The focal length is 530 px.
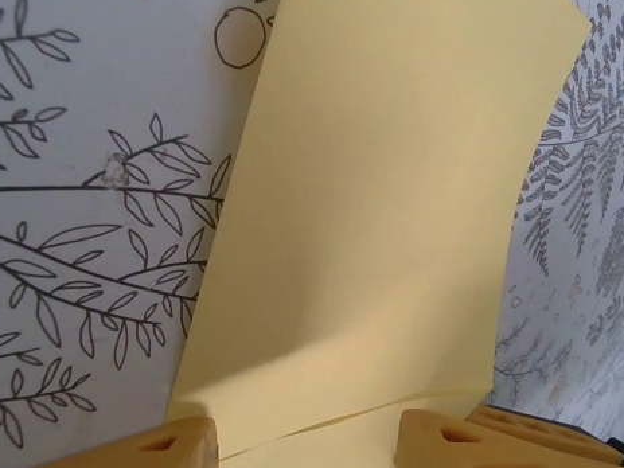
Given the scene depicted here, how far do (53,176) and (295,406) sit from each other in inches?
2.67

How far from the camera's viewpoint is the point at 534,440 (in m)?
0.15

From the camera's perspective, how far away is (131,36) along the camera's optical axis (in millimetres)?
61

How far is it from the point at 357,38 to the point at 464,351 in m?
0.11

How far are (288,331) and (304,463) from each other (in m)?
0.04

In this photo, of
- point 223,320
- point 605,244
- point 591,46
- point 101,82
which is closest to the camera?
point 101,82

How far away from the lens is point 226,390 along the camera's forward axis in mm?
91

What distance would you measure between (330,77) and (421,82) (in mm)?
24

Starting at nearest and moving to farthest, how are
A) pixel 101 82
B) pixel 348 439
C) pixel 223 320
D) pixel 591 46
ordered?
pixel 101 82
pixel 223 320
pixel 348 439
pixel 591 46

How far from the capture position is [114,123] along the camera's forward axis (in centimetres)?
6.3

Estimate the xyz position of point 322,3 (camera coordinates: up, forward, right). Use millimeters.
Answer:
(34, 79, 1)

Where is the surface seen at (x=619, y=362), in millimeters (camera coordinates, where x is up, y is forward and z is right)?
(-87, 359, 207)

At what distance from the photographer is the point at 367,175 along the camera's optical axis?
9.8 cm

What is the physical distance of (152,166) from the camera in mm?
68

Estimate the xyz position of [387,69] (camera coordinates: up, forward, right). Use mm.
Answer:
(29, 92, 13)

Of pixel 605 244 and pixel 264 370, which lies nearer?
pixel 264 370

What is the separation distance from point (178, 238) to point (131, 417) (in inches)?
1.14

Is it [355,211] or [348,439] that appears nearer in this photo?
[355,211]

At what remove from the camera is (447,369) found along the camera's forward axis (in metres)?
0.15

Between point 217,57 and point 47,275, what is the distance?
3.5 centimetres

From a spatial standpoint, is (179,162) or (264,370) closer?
(179,162)

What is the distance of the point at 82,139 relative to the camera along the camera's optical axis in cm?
6.1

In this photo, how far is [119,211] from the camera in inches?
2.64
